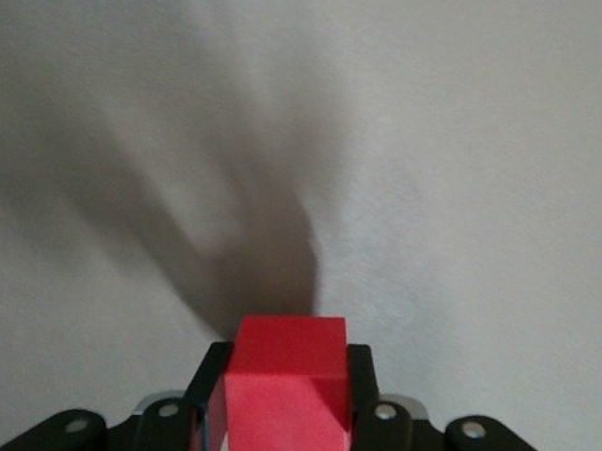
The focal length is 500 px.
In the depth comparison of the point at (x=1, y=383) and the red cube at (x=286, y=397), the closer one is the red cube at (x=286, y=397).
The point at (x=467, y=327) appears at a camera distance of 20.4 cm.
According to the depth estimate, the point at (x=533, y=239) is 19.2 cm from the camera.
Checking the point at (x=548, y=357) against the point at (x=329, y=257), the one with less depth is the point at (x=329, y=257).
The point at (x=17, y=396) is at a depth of 18.9 cm.
